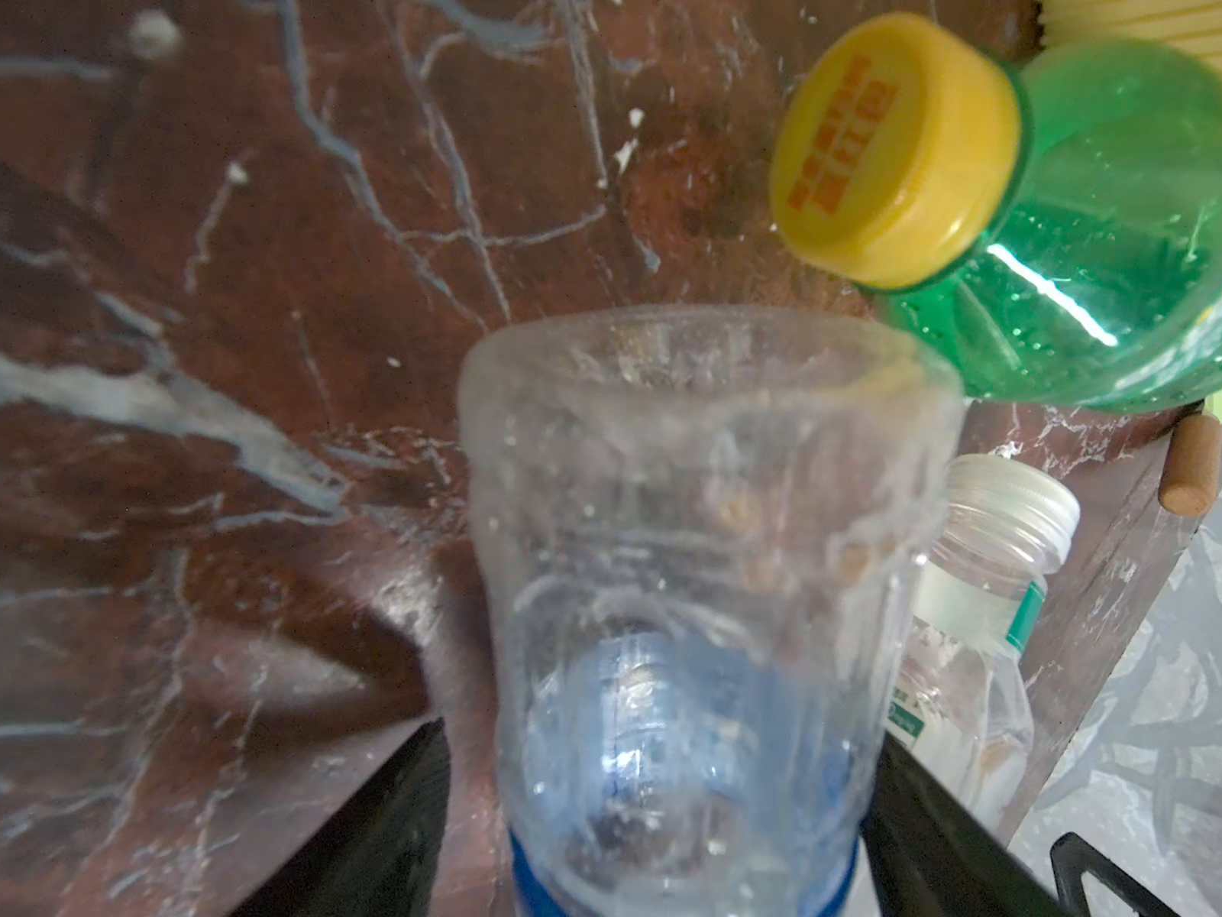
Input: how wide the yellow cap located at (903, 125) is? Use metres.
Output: 0.032 m
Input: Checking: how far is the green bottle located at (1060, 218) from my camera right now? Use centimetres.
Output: 8.8 cm
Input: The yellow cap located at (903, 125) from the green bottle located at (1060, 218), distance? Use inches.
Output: 1.8 in
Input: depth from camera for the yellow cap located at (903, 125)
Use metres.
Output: 0.064 m
